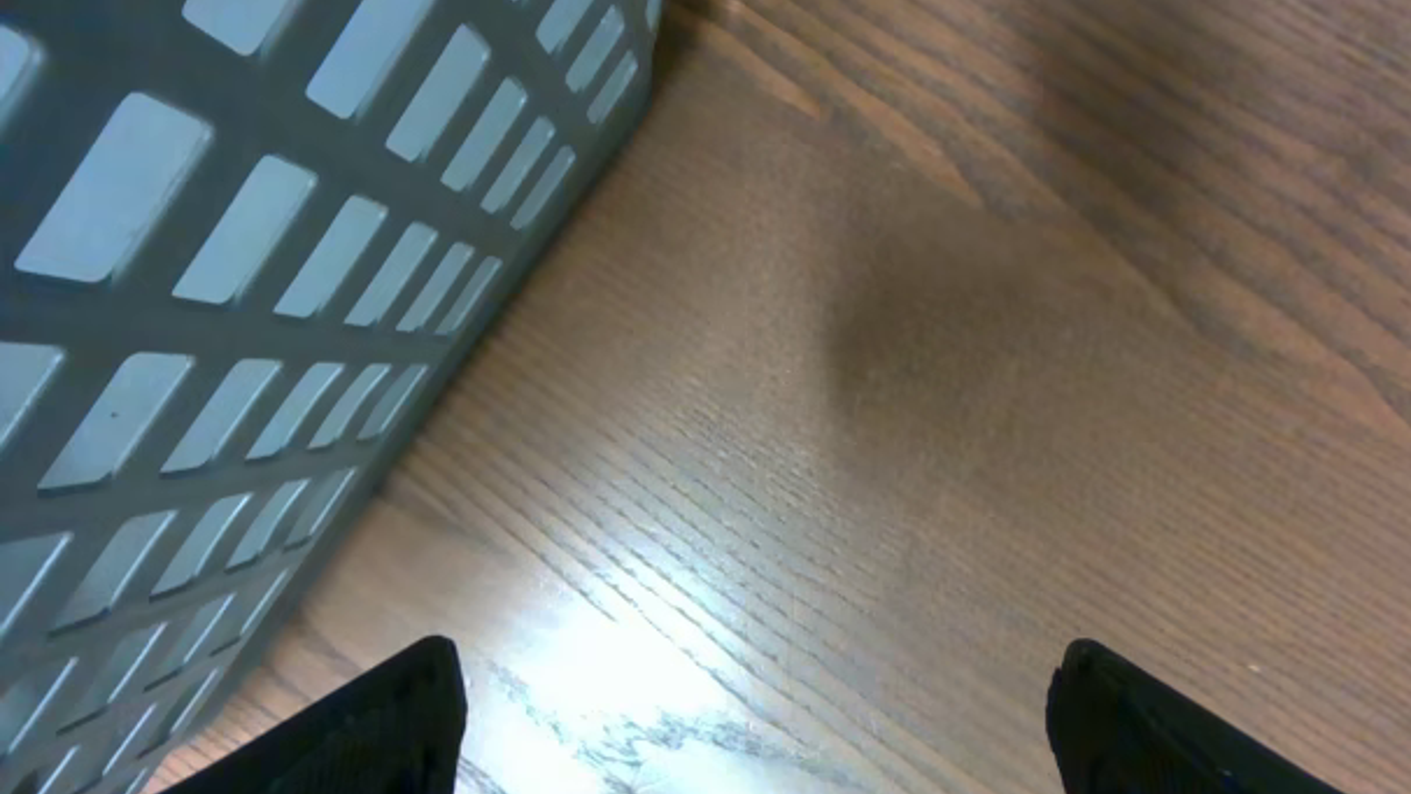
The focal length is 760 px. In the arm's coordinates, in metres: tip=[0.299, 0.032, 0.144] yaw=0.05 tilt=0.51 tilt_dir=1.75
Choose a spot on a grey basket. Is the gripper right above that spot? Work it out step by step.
Grey basket: at (303, 161)
Spot straight below the gripper: (778, 539)
Gap right in the image: about -0.072 m
Gap up in the image: about 0.075 m
Image right, in the arm's axes = (cos(yaw), sin(yaw)) = (cos(0.05), sin(0.05)) = (0.999, 0.050)
Image up, in the arm's axes = (-sin(yaw), cos(yaw)) = (-0.050, 0.999)
Move = gap right * image right + gap up * image up = -0.072 * (0.999, 0.050) + 0.075 * (-0.050, 0.999) = (-0.076, 0.071) m
Target = tip + move = (0.299, 0.032) + (-0.076, 0.071) = (0.223, 0.103) m
Length of the move = sqrt((-0.076)^2 + 0.071^2) = 0.104 m
Lined up (within 0.02 m)? 0.104 >= 0.02, so no
